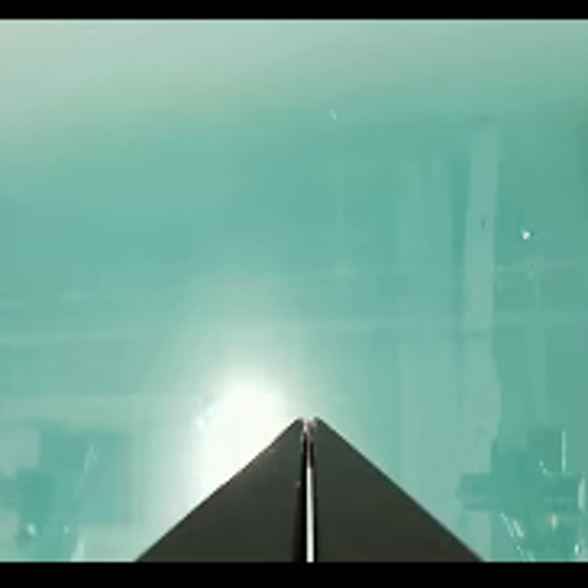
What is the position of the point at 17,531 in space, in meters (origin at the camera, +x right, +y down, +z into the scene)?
(-0.212, 0.183, 0.555)

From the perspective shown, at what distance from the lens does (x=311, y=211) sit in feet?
1.785

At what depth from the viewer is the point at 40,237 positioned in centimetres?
59.8

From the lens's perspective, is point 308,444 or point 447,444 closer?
point 308,444

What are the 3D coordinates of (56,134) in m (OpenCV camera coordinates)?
(-0.193, -0.130, 0.602)

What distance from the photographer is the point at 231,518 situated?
11.4cm

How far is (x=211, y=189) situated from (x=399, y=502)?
46.9cm

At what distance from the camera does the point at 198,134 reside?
22.62 inches

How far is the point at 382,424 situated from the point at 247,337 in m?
0.117

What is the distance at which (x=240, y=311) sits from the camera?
547 mm

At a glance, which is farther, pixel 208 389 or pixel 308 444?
pixel 208 389

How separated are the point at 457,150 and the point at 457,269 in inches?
3.32

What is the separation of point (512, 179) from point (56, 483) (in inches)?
15.81

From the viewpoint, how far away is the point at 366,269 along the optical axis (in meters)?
0.525

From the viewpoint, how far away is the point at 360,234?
1.743 ft

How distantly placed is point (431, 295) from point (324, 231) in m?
0.091

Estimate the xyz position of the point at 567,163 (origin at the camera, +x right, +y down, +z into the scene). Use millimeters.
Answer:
(180, -86, 501)

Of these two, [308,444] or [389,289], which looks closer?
[308,444]

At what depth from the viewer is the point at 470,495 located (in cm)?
47.2

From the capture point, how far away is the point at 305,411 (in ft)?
1.686

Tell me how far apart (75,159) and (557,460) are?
1.394ft
